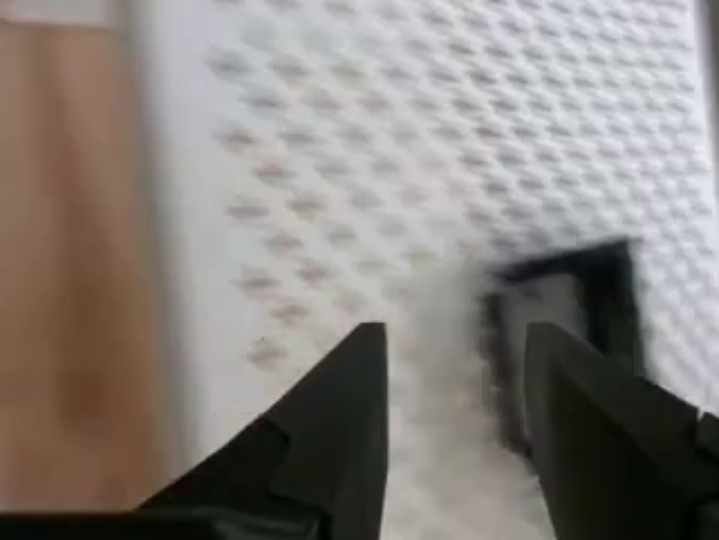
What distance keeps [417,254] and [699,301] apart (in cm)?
14.0

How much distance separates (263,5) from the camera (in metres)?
0.17

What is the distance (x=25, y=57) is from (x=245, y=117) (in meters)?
0.16

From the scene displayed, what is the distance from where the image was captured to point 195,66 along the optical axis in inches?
6.21

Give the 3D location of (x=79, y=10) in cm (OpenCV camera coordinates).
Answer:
(-11.1, -10.4, 29.4)

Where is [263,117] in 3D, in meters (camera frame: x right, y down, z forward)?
(-0.022, -0.035, 0.167)

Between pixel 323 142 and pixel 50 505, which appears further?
pixel 50 505

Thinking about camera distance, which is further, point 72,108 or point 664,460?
point 72,108

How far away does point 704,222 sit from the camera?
0.28 metres

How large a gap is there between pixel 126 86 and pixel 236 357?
0.06m

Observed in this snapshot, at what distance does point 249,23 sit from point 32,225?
15.8cm

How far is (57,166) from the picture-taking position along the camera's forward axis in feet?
0.95

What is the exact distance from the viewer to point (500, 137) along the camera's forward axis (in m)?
0.21

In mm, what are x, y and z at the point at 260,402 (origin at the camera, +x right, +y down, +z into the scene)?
(-21, 29, 164)

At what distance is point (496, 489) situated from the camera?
205 mm

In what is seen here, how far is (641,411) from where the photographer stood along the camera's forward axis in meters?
0.07

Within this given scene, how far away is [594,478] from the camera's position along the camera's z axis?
78 millimetres

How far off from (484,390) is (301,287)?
0.215 ft

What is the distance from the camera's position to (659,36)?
0.865 feet

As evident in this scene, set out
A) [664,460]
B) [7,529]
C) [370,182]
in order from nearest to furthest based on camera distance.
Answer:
[7,529]
[664,460]
[370,182]

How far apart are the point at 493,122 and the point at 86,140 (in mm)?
171

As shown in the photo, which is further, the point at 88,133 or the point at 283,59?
the point at 88,133

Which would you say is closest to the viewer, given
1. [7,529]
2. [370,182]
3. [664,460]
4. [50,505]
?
[7,529]
